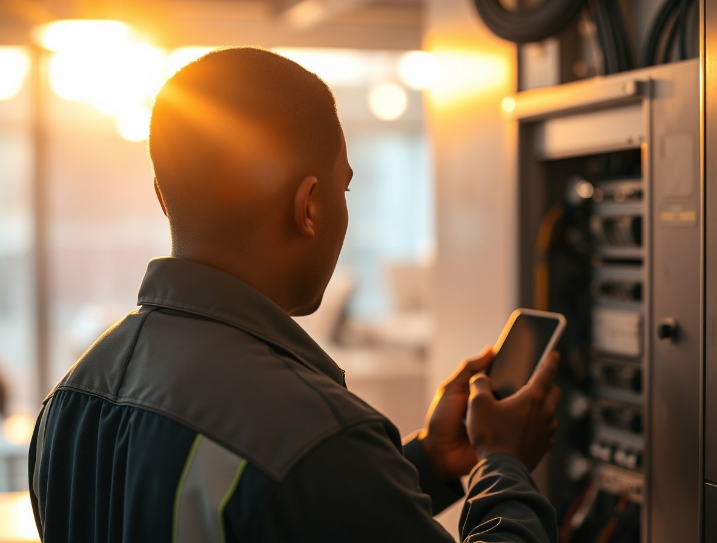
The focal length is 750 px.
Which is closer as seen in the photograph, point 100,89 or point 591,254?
point 591,254

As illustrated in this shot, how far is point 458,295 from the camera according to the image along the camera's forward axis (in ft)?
7.75

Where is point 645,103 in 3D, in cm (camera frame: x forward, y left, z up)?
(154, -59, 34)

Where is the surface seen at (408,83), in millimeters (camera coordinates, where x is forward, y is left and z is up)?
(7723, -514, 1934)

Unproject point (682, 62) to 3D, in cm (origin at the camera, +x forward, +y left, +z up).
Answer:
(145, -63, 40)

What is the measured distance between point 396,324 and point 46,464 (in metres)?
5.93

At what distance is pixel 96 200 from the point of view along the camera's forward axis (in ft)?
19.1

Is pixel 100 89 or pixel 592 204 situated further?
pixel 100 89

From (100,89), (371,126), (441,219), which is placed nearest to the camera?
(441,219)

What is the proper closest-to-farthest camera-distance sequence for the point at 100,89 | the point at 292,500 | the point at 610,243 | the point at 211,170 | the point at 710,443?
the point at 292,500 < the point at 211,170 < the point at 710,443 < the point at 610,243 < the point at 100,89

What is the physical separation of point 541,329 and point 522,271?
50 centimetres

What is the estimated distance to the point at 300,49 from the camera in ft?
16.7

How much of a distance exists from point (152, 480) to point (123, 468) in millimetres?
79

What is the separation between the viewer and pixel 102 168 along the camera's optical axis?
19.3ft

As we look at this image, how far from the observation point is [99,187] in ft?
19.1

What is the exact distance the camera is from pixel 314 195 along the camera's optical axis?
3.15 feet

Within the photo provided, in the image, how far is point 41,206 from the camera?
209 inches

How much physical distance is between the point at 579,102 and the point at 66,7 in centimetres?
336

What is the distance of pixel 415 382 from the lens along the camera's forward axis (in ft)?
15.7

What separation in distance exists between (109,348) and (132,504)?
0.73 ft

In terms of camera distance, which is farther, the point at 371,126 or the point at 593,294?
the point at 371,126

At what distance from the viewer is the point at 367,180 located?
7906 millimetres

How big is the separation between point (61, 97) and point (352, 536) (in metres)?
5.56
